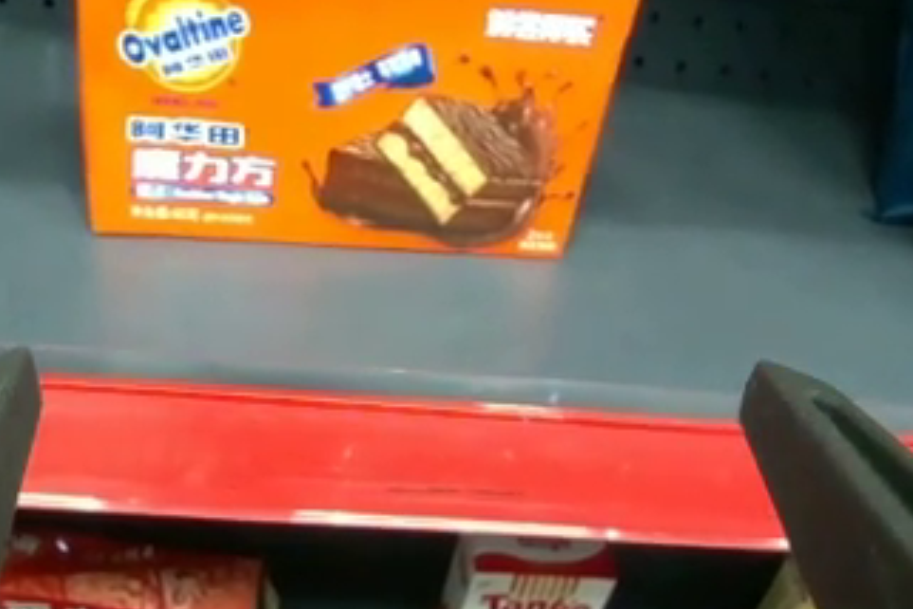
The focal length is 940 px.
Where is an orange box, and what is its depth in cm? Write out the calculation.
Location: (351, 75)
Edges: (81, 66), (606, 97)
Span in pixels = sqrt((606 - 81)^2 + (97 - 66)^2) = 526 px
Physical span ≈ 17.0 cm
Distance = focal length * physical span / span in pixels = 940 * 17.0 / 526 = 30.4 cm
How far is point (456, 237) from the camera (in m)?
0.337
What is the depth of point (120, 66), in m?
0.295
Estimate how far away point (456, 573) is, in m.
0.629
